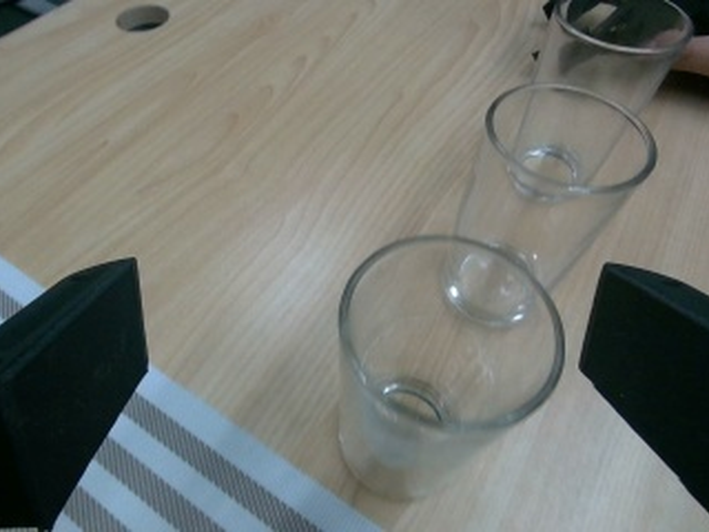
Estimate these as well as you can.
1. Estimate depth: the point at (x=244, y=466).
~215 millimeters
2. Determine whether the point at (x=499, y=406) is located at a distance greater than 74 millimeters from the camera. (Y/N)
Y
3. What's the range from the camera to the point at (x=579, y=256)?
~211 millimeters
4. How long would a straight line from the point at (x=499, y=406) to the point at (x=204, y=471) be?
~134 millimeters
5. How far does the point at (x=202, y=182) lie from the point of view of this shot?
~317 millimeters
